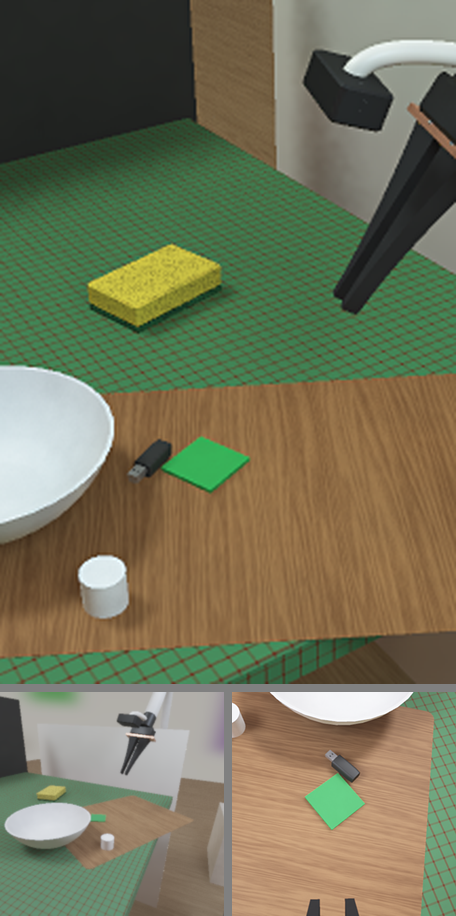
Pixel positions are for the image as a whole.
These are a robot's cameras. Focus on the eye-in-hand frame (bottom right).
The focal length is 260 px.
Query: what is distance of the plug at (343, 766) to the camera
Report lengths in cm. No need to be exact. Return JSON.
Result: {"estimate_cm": 28}
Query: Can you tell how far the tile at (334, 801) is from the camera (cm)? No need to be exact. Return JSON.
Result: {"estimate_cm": 27}
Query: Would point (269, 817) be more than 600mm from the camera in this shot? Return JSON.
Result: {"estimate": false}
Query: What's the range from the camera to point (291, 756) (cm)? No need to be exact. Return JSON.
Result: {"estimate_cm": 29}
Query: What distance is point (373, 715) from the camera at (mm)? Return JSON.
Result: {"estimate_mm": 251}
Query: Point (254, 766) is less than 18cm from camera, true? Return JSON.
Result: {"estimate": false}
